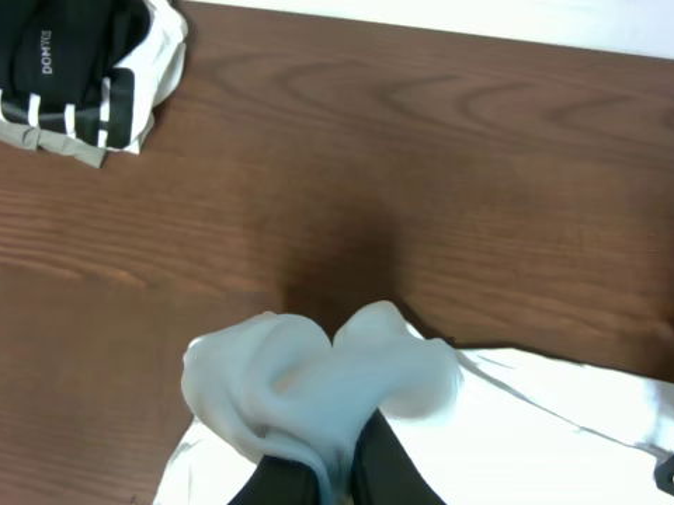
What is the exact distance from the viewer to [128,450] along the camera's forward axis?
37.9 cm

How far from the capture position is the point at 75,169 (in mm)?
461

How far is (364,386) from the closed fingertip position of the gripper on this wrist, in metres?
0.01

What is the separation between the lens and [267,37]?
0.53m

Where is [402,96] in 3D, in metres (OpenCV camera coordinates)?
(0.073, -0.175, 0.511)

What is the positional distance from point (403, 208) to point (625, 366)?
10.12 inches

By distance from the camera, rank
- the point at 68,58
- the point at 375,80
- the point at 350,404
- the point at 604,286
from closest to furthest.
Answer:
the point at 350,404 < the point at 68,58 < the point at 604,286 < the point at 375,80

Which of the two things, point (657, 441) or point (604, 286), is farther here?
point (604, 286)

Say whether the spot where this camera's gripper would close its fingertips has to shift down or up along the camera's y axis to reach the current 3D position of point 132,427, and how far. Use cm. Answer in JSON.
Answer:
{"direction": "down", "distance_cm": 11.5}

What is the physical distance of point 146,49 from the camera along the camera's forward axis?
0.44 metres

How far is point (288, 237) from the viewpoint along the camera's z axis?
449mm

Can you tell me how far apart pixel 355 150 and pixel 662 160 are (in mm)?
342

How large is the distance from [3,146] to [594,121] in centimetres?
63.9

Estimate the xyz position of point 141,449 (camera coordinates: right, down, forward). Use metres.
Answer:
(-0.164, 0.166, 0.380)

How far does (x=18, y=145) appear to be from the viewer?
0.44m

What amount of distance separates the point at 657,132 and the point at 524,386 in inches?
13.46

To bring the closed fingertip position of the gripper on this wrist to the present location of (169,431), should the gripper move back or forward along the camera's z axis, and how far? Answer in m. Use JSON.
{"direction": "forward", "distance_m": 0.290}

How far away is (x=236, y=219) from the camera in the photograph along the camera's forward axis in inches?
17.80

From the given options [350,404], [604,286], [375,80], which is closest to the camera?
[350,404]

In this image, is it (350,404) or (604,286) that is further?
(604,286)

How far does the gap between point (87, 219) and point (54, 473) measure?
8.92 inches

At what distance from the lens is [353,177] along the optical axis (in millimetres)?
475

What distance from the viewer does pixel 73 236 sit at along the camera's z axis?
437 mm

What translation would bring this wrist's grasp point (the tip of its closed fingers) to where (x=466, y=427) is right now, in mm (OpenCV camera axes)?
(111, 115, 291)

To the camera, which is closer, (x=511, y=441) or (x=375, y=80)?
(x=511, y=441)

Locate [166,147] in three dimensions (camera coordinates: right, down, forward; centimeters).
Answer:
(-17.8, -10.9, 47.4)

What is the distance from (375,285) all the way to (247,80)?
0.27m
